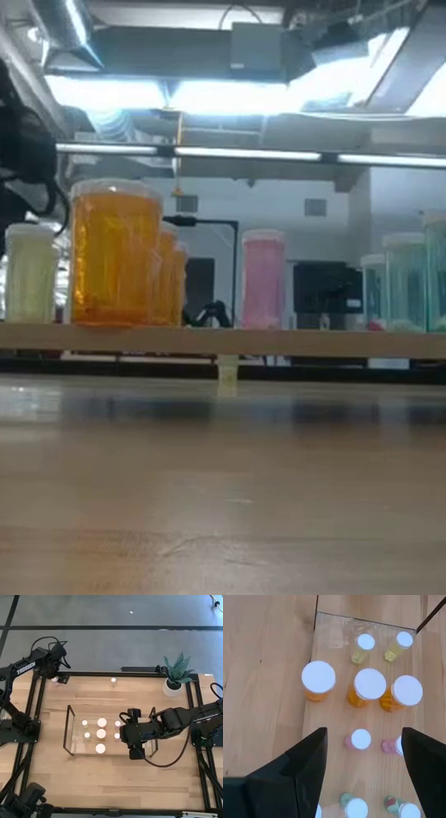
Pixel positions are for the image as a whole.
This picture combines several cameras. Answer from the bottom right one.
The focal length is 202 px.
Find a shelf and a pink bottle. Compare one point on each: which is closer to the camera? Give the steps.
Shelf: pixel (330, 623), depth ≈ 36.7 cm
Pink bottle: pixel (360, 739), depth ≈ 26.3 cm
Comparison: 26.3 < 36.7
Closer to the camera: pink bottle
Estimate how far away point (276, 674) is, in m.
0.371
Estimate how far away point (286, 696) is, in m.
0.364
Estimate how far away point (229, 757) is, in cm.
32.3
